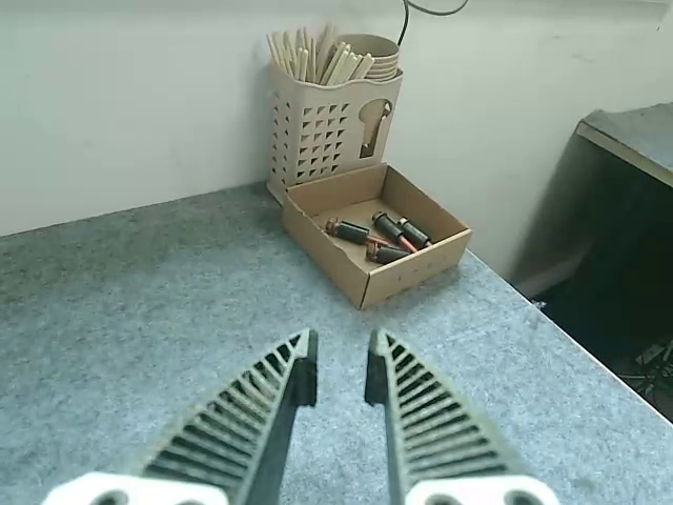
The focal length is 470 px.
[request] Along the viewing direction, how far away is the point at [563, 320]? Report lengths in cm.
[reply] Approx. 117.5 cm.
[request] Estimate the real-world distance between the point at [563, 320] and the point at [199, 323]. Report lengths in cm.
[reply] Approx. 100.7 cm.
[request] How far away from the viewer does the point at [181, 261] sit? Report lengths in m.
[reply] Approx. 0.476 m.
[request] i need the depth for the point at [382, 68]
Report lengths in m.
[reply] Approx. 0.524 m.
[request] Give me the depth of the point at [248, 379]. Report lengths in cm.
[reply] Approx. 10.5 cm.
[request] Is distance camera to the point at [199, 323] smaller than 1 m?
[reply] Yes.
